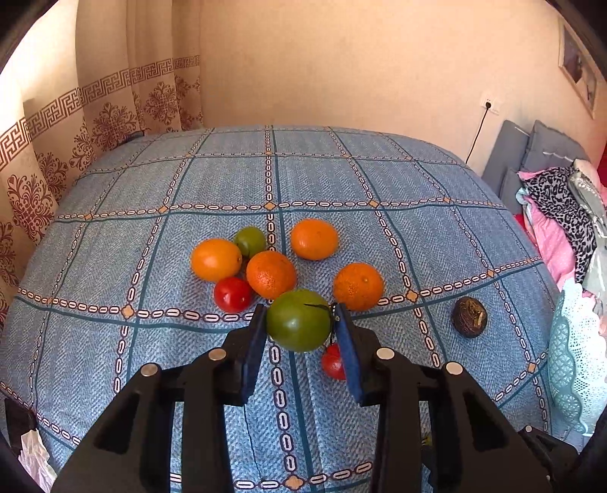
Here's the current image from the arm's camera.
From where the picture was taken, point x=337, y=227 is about 24.6 cm away.
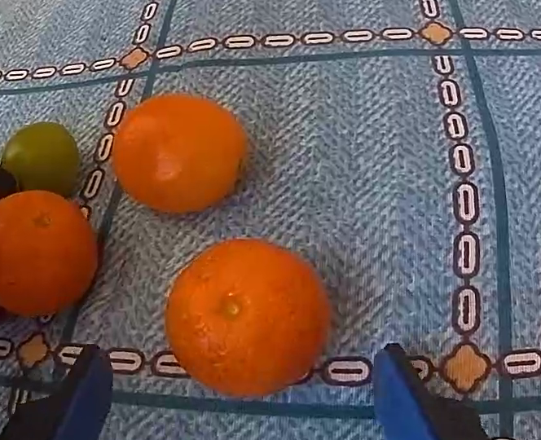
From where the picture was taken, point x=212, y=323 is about 10.8 cm away.
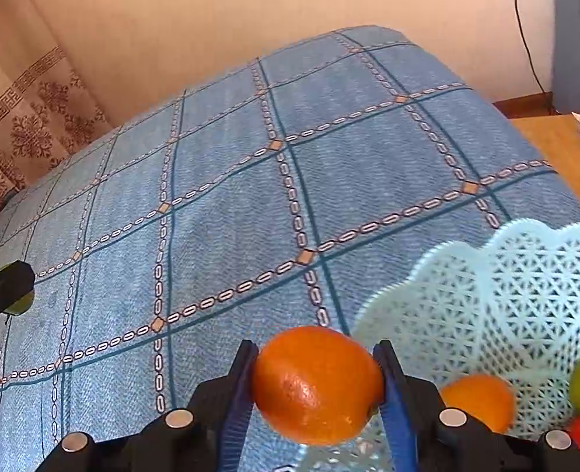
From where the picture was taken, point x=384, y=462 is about 12.8 cm away.
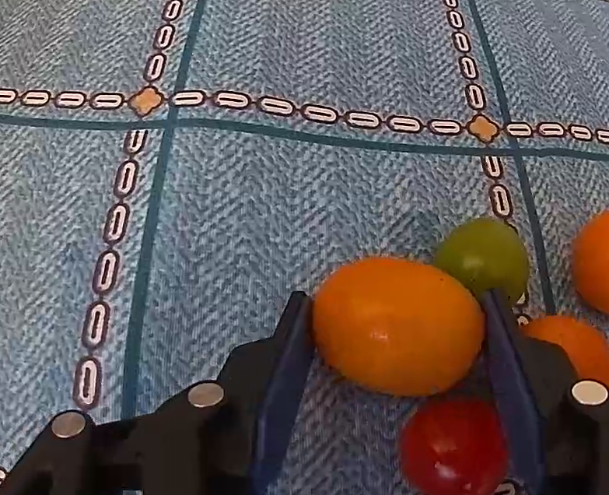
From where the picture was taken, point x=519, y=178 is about 16.2 cm away.
